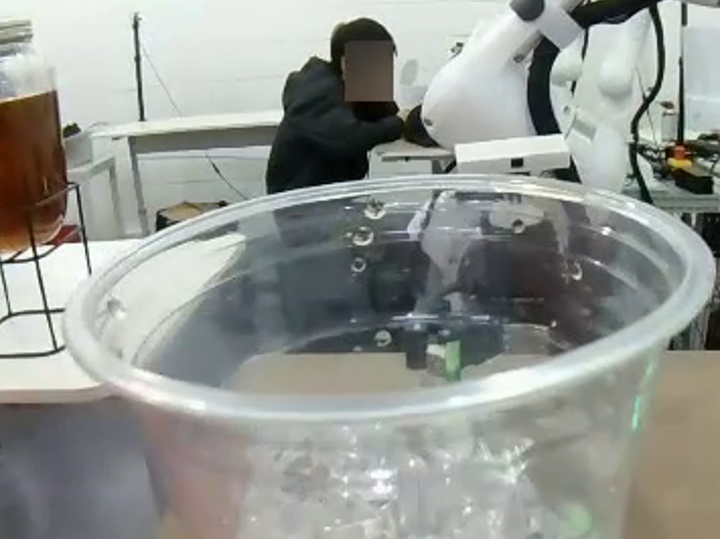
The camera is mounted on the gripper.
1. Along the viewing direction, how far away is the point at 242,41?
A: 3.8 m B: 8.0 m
A
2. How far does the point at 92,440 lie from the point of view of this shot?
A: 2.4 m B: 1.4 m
A
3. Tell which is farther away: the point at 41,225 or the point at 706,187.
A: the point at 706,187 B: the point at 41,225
A
